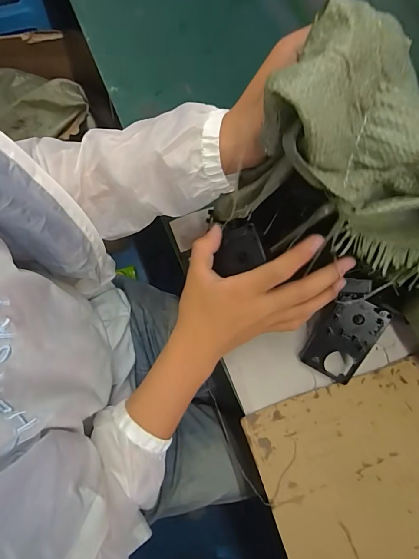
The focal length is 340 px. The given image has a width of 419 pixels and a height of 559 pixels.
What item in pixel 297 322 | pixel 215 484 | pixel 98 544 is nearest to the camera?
pixel 98 544

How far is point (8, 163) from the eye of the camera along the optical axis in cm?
28.0

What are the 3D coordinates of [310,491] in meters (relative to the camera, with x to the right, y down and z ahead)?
(0.113, 0.238, 0.389)

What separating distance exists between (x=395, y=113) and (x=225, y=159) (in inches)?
5.17

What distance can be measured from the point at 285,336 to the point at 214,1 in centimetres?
58.3

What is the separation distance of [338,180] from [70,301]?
11.04 inches

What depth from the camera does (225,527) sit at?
3.670 feet

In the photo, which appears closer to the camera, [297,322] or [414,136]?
[414,136]

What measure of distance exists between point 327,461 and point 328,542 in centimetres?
8.0

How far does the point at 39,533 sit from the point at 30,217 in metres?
0.227

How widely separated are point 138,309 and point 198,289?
236 millimetres

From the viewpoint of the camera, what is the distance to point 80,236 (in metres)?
0.346

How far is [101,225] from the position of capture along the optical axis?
37.7 cm

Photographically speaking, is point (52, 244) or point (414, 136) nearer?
point (414, 136)

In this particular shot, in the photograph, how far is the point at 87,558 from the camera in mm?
203

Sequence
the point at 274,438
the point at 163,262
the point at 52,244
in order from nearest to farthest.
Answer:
the point at 52,244
the point at 274,438
the point at 163,262

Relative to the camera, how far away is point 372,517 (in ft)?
1.294

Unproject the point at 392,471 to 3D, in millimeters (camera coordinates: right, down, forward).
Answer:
(209, 221, 405)

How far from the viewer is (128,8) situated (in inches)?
23.12

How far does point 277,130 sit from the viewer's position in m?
0.249

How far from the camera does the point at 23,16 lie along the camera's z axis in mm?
1247

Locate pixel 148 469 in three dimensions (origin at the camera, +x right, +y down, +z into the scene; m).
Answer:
(-0.062, 0.192, 0.341)

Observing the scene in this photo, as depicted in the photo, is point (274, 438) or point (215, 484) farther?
point (215, 484)
